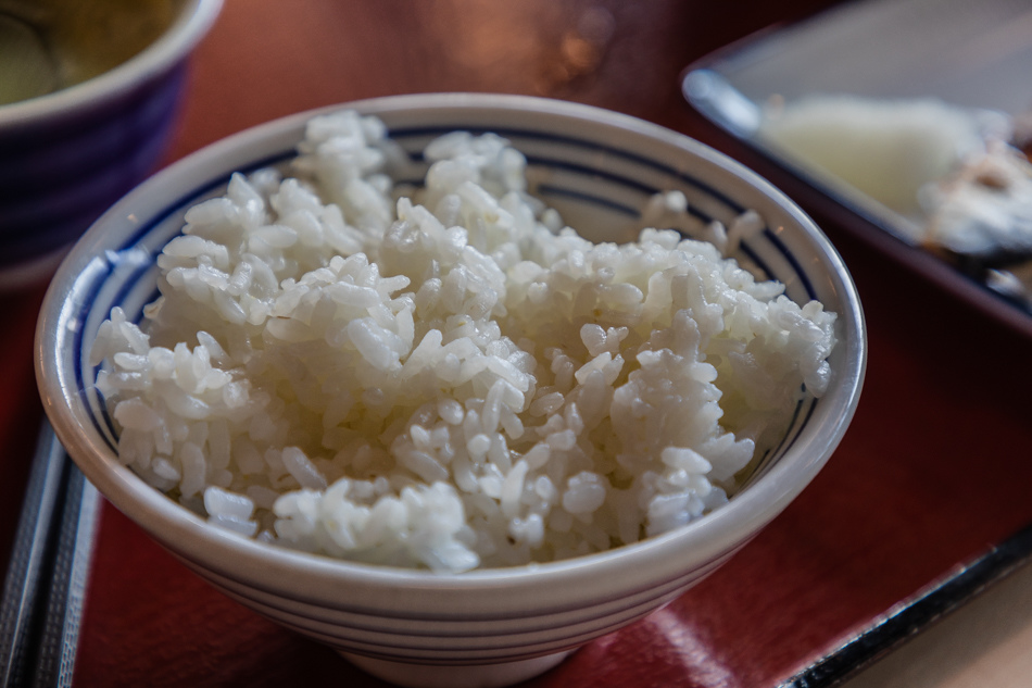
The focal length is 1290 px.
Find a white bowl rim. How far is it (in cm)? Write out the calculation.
Location: (525, 576)
Opposite edges: (55, 426), (857, 387)
Apparent span = sqrt((857 - 55)^2 + (426 - 387)^2) = 803 px
Actual span: about 11.4 cm
Depth = focal length * actual span / apparent span = 1290 * 11.4 / 803 = 18.3 cm
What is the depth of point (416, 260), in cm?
22.1
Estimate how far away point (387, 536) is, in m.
0.184
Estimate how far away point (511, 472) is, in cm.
19.6
